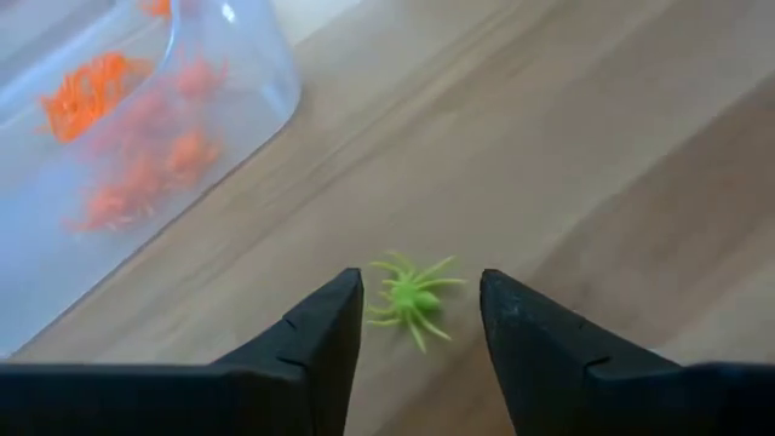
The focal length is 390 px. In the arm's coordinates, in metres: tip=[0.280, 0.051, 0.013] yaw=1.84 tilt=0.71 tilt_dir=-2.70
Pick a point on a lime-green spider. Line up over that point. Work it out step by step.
Lime-green spider: pixel (413, 300)
Where the gripper would land: (431, 302)
Gap right in the picture ≈ -0.006 m
Gap up in the picture ≈ 0.002 m
Picture right, in the arm's axes = (cos(yaw), sin(yaw)) = (cos(1.84), sin(1.84)) = (-0.266, 0.964)
Picture up, in the arm's axes = (-sin(yaw), cos(yaw)) = (-0.964, -0.266)
Move = gap right × picture right + gap up × picture up = -0.006 × (-0.266, 0.964) + 0.002 × (-0.964, -0.266) = (0.000, -0.006) m
Target = tip + move = (0.280, 0.051) + (0.000, -0.006) = (0.280, 0.045) m
Distance to move = √(0.000² + (-0.006)²) = 0.006 m
Lined up before the move (within 0.02 m)? 0.006 < 0.02, so yes
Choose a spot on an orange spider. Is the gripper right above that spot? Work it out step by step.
Orange spider: pixel (195, 153)
Where the gripper would land: (431, 302)
Gap right in the picture ≈ -0.096 m
Gap up in the picture ≈ 0.065 m
Picture right, in the arm's axes = (cos(yaw), sin(yaw)) = (cos(1.84), sin(1.84)) = (-0.266, 0.964)
Picture up, in the arm's axes = (-sin(yaw), cos(yaw)) = (-0.964, -0.266)
Move = gap right × picture right + gap up × picture up = -0.096 × (-0.266, 0.964) + 0.065 × (-0.964, -0.266) = (-0.037, -0.110) m
Target = tip + move = (0.280, 0.051) + (-0.037, -0.110) = (0.243, -0.059) m
Distance to move = √((-0.037)² + (-0.110)²) = 0.116 m
Lined up (within 0.02 m)? 0.116 ≥ 0.02, so no
